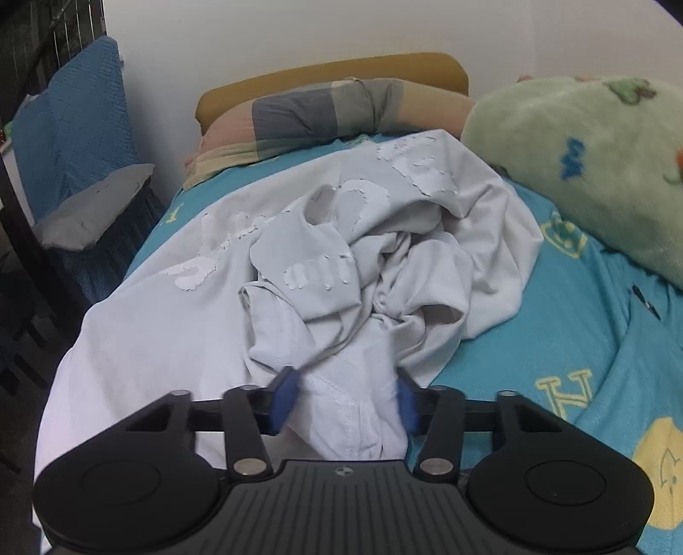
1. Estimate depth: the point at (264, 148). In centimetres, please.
52.9 cm
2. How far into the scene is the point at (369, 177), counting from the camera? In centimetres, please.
20.7 cm
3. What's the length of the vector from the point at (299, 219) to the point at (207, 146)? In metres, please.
0.466 m
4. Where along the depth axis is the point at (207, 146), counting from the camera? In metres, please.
0.510 m
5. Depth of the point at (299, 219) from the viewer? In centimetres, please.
18.9 cm
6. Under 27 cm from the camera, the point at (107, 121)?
no
